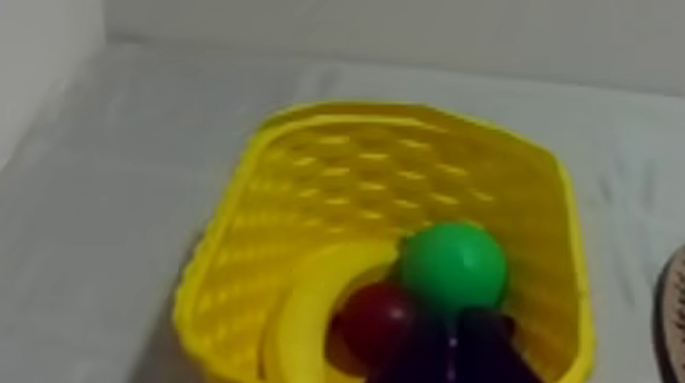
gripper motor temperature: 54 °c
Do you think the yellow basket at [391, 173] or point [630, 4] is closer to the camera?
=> yellow basket at [391, 173]
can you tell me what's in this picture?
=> a yellow plastic basket sits on a pale surface with a banana, a round green item and a dark red one inside, and dark gripper fingers reach in from the bottom.
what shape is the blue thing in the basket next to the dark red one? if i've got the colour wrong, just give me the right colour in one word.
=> green
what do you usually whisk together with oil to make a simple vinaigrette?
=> vinegar
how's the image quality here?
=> it's pretty blurry and a bit dim.
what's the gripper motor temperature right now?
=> 54 °c
